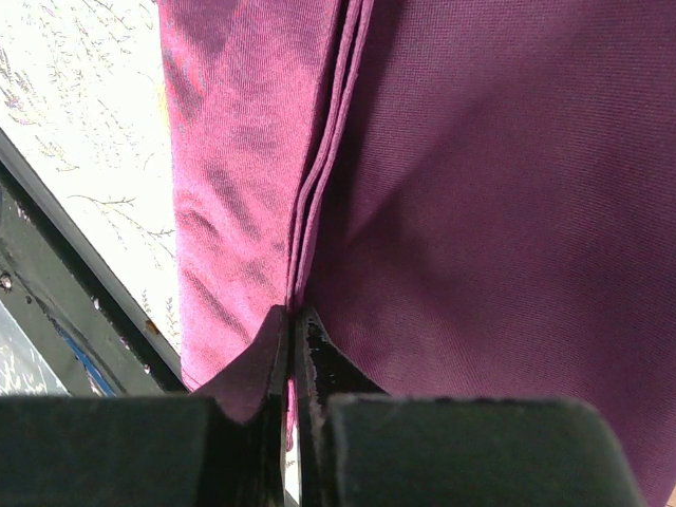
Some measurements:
Give the horizontal offset in the image from the fingertips to the cloth @ <520, 201>. Answer: Right by 0.054m.
